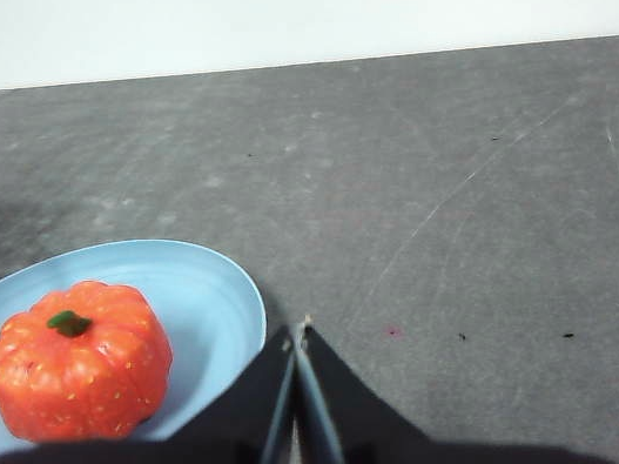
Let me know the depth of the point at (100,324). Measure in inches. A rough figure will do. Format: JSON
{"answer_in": 9}

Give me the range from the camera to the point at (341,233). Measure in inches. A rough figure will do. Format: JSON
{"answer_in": 15}

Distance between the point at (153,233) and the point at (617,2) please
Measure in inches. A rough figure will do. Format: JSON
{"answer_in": 25}

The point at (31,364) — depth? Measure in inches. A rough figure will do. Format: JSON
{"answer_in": 9}

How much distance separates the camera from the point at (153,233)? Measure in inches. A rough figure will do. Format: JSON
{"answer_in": 16}

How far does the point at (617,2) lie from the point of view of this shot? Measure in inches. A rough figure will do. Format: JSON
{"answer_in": 26}

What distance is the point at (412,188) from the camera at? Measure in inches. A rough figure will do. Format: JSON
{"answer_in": 17}

